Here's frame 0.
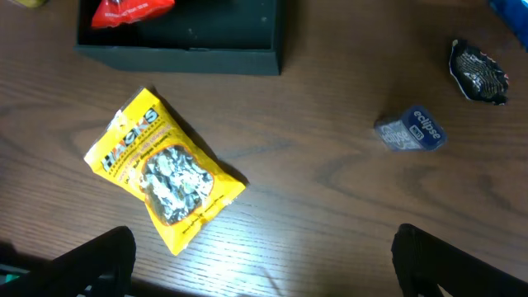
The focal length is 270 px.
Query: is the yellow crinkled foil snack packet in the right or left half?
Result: Left.
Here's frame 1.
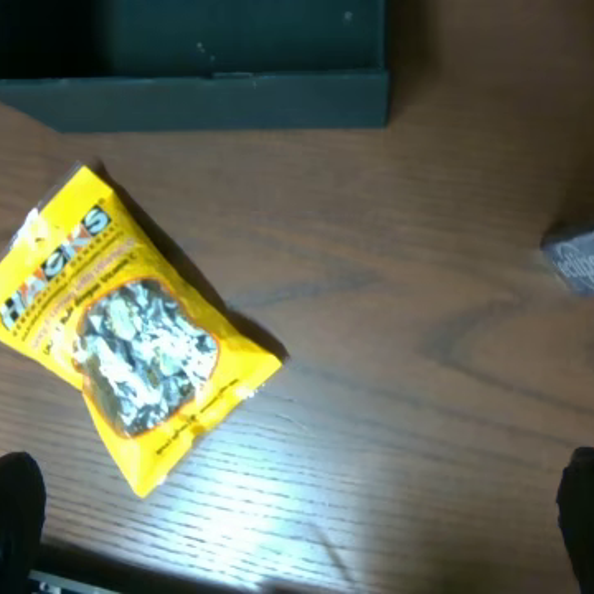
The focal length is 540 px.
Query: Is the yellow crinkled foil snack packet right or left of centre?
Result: Left.
